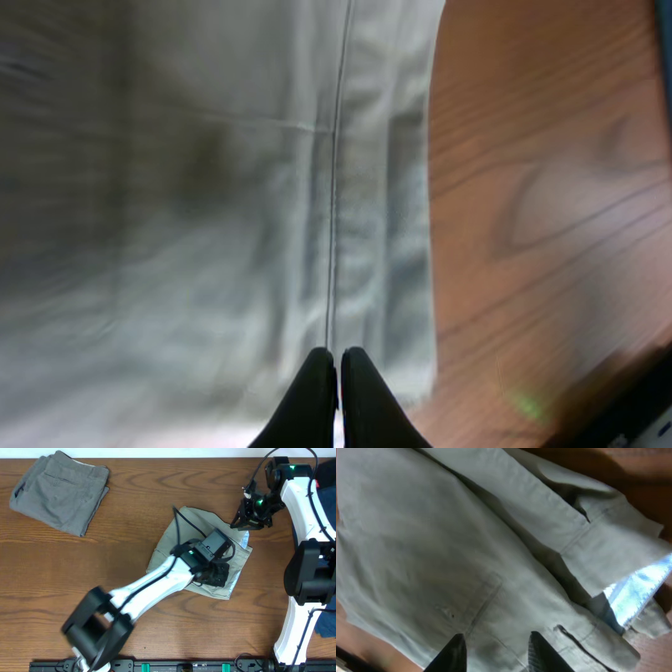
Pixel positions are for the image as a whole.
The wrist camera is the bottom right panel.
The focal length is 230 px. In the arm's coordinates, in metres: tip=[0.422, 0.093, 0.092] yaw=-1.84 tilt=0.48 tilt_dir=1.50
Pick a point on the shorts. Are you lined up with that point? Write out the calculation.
Shorts: at (433, 546)
Where the gripper would land: (555, 558)
Gap right in the image ≈ -0.112 m
Gap up in the image ≈ -0.013 m (measured parallel to the ground, though from here the point appears above the landing spot)
Image right, in the arm's axes = (cos(yaw), sin(yaw)) = (cos(-1.84), sin(-1.84)) = (-0.266, -0.964)
Image up, in the arm's axes = (-sin(yaw), cos(yaw)) = (0.964, -0.266)
Move = gap right × image right + gap up × image up = -0.112 × (-0.266, -0.964) + (-0.013) × (0.964, -0.266) = (0.017, 0.111) m
Goal = tip + move = (0.422, 0.093) + (0.017, 0.111) = (0.439, 0.204) m
Length of the move = √(0.017² + 0.111²) = 0.112 m
Lined up (within 0.02 m)? 0.112 ≥ 0.02, so no
